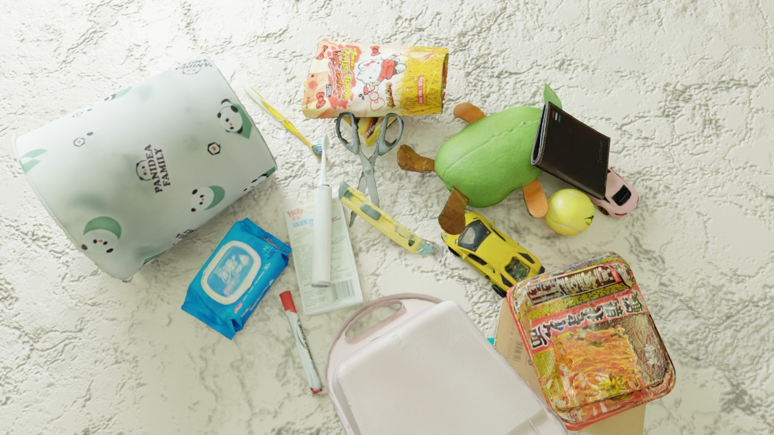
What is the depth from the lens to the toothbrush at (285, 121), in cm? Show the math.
Edge pixels: (243, 85), (321, 155)
Physical size across the view ≈ 16.2 cm
Size in the image = √((321 - 243)² + (155 - 85)²) = 105 px
Focal length ≈ 550 px
Distance = focal length × physical size / size in the image = 550 × 16.2 / 105 = 84.9 cm
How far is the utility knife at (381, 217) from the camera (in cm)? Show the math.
Edge pixels: (339, 184), (430, 253)
Physical size across the view ≈ 16.3 cm
Size in the image = √((430 - 339)² + (253 - 184)²) = 114 px
Distance = focal length × physical size / size in the image = 550 × 16.3 / 114 = 78.6 cm
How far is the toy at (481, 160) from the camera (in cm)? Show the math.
Edge pixels: (401, 168), (539, 169)
Physical size across the view ≈ 19.4 cm
Size in the image = √((539 - 401)² + (169 - 168)²) = 138 px
Distance = focal length × physical size / size in the image = 550 × 19.4 / 138 = 77.3 cm
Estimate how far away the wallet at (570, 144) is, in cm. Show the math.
Edge pixels: (548, 101), (603, 198)
Physical size across the view ≈ 15.0 cm
Size in the image = √((603 - 548)² + (198 - 101)²) = 112 px
Distance = focal length × physical size / size in the image = 550 × 15.0 / 112 = 73.7 cm
